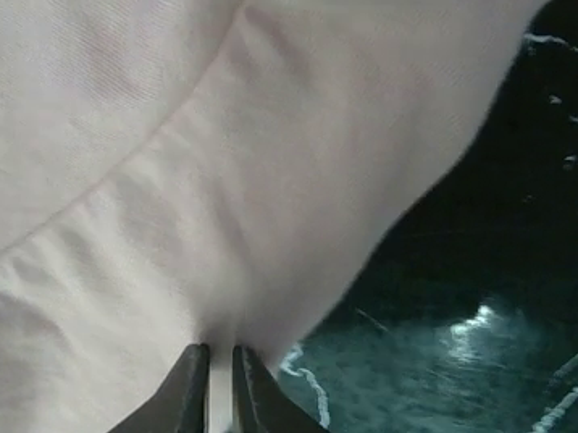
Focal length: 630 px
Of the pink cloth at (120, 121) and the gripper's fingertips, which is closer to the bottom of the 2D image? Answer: The gripper's fingertips
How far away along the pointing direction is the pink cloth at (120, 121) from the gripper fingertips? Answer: 2.8 cm
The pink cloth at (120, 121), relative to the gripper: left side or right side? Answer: Left
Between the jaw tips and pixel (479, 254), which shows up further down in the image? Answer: The jaw tips
